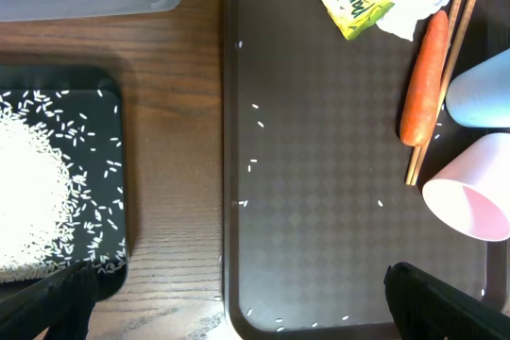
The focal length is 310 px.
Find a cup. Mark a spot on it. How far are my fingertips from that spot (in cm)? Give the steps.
Where the fingertips would meet: at (241, 279), depth ≈ 9.5 cm
Cup: at (469, 184), depth ≈ 25.6 cm
Forward = object depth - fingertip depth = 25.6 - 9.5 = 16.1 cm
Right of the fingertips ≈ 19.1 cm
Down from the fingertips ≈ -2.2 cm
Straight-line distance = √(forward² + right² + down²) = √(16.1² + 19.1² + (-2.2)²) = 25.1 cm
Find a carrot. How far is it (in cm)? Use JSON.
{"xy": [418, 116], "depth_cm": 28.9}
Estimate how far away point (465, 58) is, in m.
0.322
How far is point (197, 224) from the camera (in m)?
0.288
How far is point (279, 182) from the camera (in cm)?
29.5
